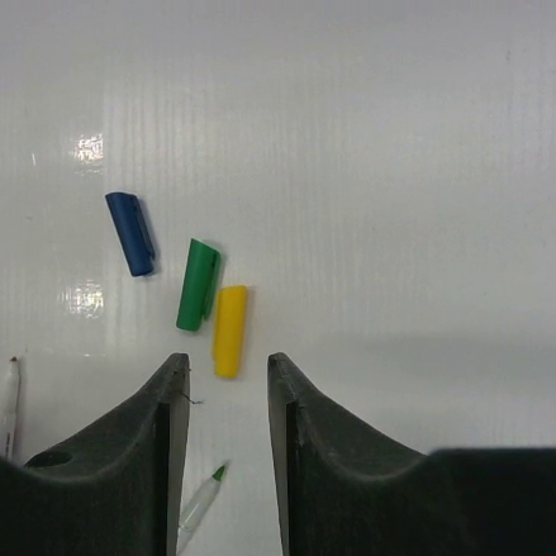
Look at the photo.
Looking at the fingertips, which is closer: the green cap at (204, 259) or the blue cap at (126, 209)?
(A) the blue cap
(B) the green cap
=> (B)
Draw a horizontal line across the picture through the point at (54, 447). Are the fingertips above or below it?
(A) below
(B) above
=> (B)
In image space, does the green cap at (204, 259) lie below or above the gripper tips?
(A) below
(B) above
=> (B)
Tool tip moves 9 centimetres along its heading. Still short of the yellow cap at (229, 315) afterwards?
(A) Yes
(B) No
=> (B)
